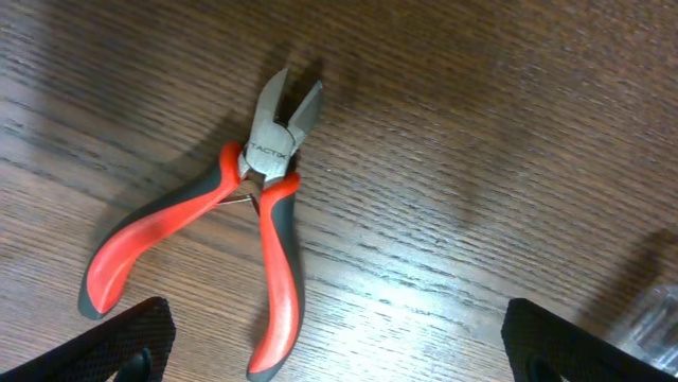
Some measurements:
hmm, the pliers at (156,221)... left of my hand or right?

Going by the photo, left.

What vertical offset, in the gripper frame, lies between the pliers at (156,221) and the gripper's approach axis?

You need 1.9cm up.

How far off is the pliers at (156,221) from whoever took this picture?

Looks like 10.4cm.

